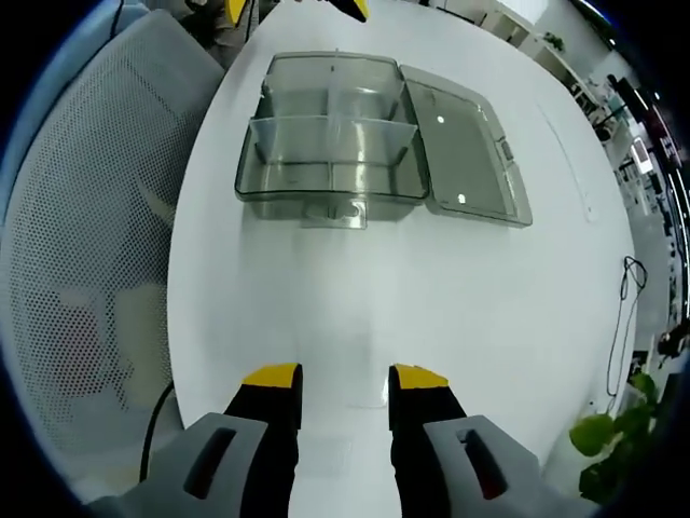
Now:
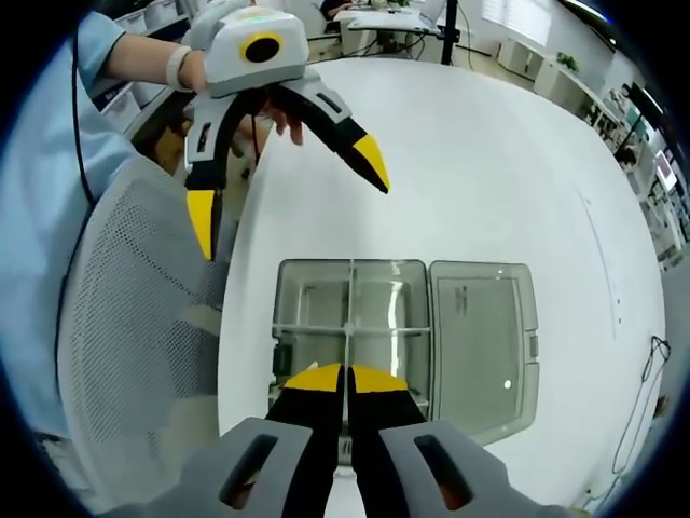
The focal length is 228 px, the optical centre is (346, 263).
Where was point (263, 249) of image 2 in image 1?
[249, 82]
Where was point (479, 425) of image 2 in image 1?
[478, 203]
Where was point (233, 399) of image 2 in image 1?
[195, 201]
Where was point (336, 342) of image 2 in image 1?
[316, 126]
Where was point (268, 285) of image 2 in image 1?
[252, 99]
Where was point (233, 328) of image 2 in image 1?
[210, 135]
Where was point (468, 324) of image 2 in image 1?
[439, 113]
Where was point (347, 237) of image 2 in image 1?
hidden
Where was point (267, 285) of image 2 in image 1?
[251, 99]
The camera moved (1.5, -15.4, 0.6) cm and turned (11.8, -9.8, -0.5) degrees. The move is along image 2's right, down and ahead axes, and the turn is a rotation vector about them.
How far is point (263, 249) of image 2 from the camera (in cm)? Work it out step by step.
Same point in image 1: (249, 82)
Lens distortion: too large to triangulate
Depth by eye ≈ 23.6 cm
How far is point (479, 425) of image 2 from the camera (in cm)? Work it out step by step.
Same point in image 1: (478, 203)
Lens distortion: too large to triangulate
Depth by eye ≈ 13.3 cm
